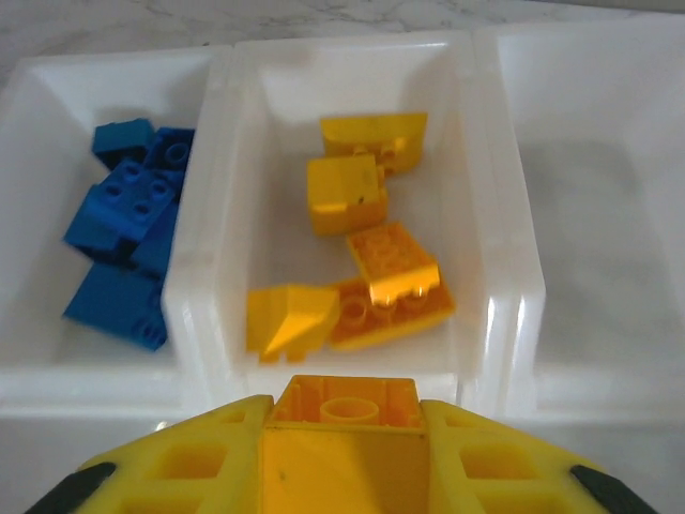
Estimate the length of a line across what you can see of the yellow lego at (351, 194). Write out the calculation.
Physical size ~ 4.2 cm
Edge pixels: (308, 198), (386, 192)
Size in pixels = sqrt((386 - 308)**2 + (198 - 192)**2) = 78 px
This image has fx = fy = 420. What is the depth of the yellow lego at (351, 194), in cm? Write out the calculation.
Distance from the camera = focal length * physical size / size in pixels = 420 * 4.2 / 78 = 22.6 cm
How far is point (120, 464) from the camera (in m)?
0.063
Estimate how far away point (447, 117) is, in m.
0.219
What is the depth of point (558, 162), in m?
0.262
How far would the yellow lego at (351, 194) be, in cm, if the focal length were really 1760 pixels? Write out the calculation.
Distance from the camera = focal length * physical size / size in pixels = 1760 * 4.2 / 78 = 94.8 cm
